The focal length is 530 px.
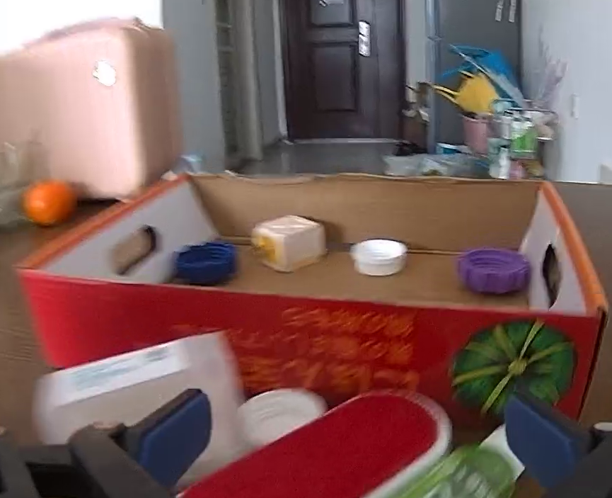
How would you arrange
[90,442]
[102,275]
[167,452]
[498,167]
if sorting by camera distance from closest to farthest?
[90,442]
[167,452]
[102,275]
[498,167]

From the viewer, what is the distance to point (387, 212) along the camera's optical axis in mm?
436

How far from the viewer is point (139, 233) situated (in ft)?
1.340

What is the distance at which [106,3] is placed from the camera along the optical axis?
2614 millimetres

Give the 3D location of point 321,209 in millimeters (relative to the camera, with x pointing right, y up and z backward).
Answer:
(13, 34, -453)

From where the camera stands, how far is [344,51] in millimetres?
4559

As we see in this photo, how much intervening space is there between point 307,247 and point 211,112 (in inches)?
126.53

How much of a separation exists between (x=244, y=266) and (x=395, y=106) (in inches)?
177.02

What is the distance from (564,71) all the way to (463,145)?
1.076m

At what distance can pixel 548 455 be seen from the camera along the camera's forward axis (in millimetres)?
97

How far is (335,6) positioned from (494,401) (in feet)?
15.683

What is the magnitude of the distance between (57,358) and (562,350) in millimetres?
291

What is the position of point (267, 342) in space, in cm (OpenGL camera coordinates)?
(-1.9, -4.4, -24.8)

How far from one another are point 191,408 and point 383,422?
0.115 meters

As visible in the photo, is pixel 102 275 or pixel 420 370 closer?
pixel 420 370

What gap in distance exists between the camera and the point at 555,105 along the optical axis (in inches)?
76.61

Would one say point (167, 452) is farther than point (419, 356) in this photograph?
No

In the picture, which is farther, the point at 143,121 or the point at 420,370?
the point at 143,121

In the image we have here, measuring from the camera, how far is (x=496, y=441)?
196 millimetres

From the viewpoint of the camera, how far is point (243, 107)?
4107mm

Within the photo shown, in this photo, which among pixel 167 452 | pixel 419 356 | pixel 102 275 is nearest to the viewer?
pixel 167 452

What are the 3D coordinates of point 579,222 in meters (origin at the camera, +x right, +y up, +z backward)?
(0.285, 0.031, -0.499)

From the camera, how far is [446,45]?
2791mm
